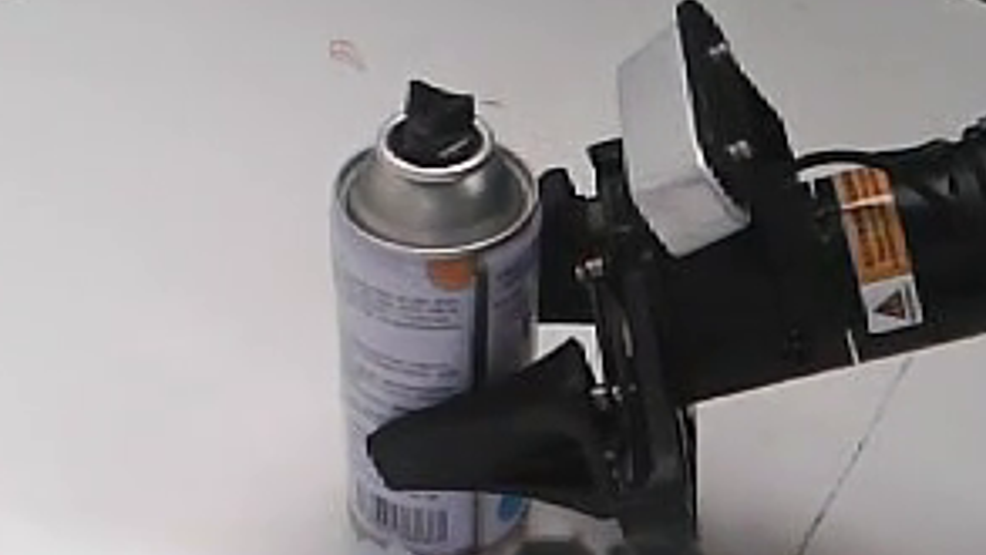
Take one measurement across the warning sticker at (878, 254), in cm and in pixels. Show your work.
Physical size ≈ 4.3 cm
Endpoints: (851, 167), (901, 328)
Size in pixels = √((901 − 851)² + (328 − 167)²) = 169 px
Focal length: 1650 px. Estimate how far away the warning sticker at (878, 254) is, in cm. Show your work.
Distance = focal length × physical size / size in pixels = 1650 × 4.3 / 169 = 42.0 cm
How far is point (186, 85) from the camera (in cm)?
69.0
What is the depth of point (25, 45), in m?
0.686
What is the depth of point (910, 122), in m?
0.780
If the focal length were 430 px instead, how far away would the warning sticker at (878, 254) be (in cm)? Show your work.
Distance = focal length × physical size / size in pixels = 430 × 4.3 / 169 = 10.9 cm
